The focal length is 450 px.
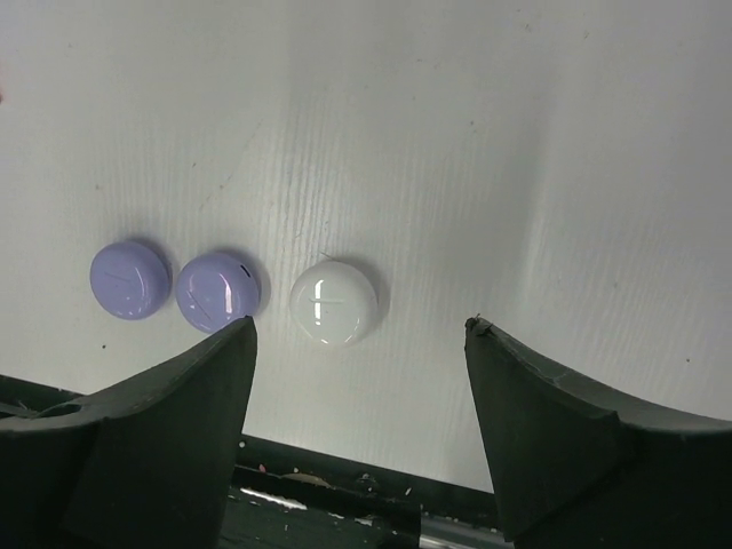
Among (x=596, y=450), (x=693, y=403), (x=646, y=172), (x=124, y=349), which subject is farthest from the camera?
(x=124, y=349)

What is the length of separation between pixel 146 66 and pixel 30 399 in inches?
10.43

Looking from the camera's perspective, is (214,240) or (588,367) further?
(214,240)

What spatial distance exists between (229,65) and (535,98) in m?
0.161

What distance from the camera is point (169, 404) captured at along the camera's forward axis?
83 mm

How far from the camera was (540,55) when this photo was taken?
20.9 centimetres

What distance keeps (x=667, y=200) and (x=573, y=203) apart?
42mm

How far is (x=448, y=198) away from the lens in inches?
9.17

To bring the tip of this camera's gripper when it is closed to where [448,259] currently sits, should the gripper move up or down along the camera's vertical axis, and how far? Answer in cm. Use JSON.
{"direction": "up", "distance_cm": 2.6}

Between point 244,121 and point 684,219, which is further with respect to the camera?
point 244,121

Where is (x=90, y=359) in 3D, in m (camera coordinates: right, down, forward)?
(-0.193, 0.059, 0.311)

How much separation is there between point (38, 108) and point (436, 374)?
0.952 feet

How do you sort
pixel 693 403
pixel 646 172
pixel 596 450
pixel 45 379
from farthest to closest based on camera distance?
pixel 45 379 > pixel 693 403 > pixel 646 172 > pixel 596 450

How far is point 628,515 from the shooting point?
6.3 centimetres

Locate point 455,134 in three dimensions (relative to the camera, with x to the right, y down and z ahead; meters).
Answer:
(0.045, -0.071, 0.225)

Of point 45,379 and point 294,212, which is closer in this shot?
point 294,212

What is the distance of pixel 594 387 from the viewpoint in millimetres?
90

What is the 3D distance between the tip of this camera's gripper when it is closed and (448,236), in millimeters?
106

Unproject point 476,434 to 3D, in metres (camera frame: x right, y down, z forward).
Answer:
(0.065, 0.093, 0.262)

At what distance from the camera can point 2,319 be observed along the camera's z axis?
319mm

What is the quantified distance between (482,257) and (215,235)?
155mm

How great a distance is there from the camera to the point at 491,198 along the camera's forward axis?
22.8 centimetres

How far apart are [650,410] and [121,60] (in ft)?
0.973

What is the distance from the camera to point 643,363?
0.760ft

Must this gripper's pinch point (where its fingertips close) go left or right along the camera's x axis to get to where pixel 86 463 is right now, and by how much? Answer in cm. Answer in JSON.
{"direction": "left", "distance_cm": 3.5}

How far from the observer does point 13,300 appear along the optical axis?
0.312 m

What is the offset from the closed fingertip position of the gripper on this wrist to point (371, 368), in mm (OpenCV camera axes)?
(5, 38, 116)
